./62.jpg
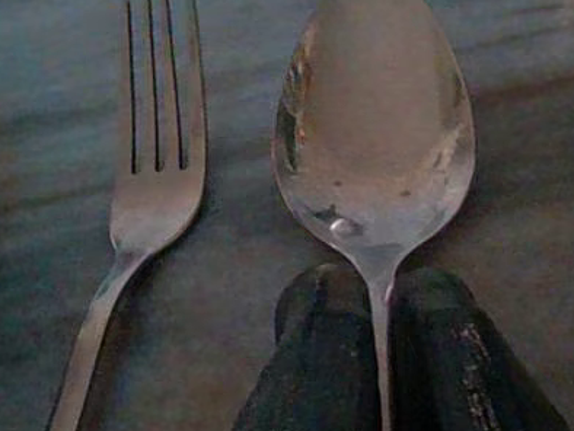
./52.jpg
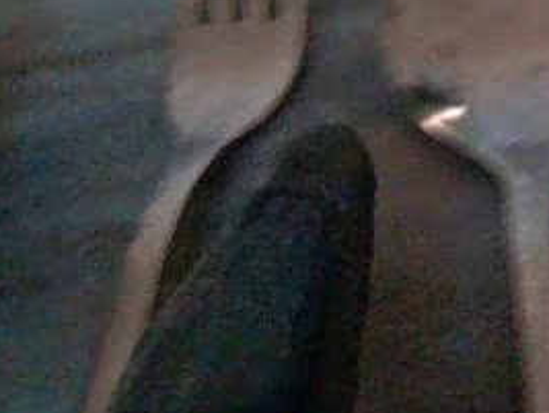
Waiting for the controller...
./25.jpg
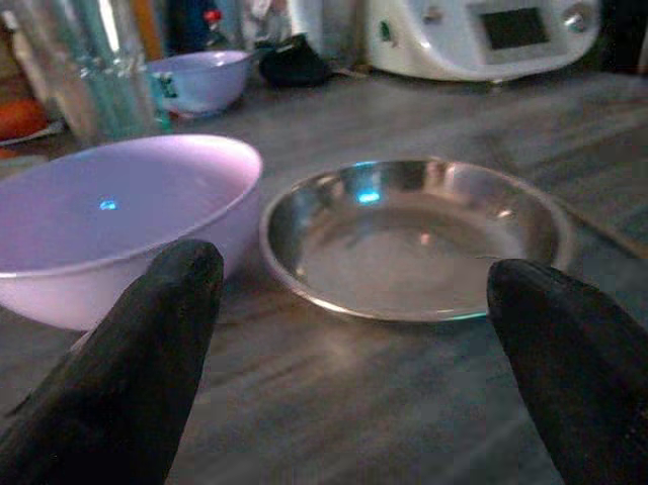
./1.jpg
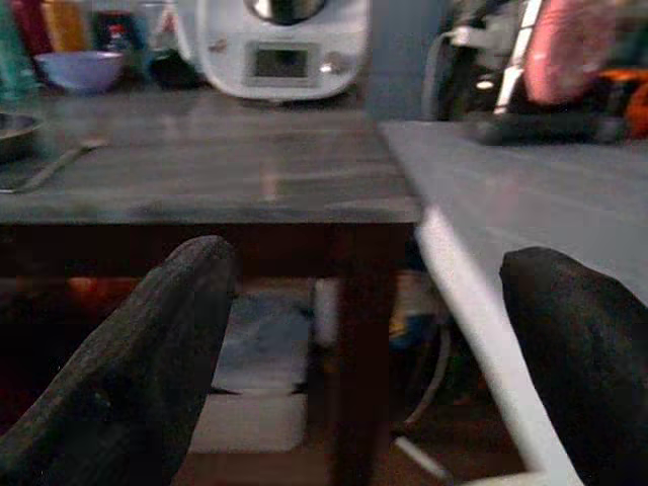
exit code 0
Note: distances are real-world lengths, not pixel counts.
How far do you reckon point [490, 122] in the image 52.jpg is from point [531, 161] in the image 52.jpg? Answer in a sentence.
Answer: It comes to 0.4 in.
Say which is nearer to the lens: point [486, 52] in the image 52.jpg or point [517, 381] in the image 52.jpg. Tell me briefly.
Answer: point [517, 381] in the image 52.jpg
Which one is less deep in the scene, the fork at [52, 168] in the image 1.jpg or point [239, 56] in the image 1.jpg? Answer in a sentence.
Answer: The fork at [52, 168] in the image 1.jpg is closest.
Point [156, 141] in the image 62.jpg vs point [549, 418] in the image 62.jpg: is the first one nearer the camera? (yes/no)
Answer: no
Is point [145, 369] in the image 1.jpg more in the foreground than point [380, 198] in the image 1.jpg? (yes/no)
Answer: yes
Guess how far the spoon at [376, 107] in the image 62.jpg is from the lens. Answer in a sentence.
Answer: It's roughly 4.9 in from the lens.
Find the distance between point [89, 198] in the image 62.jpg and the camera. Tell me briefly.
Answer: Roughly 5.7 in.
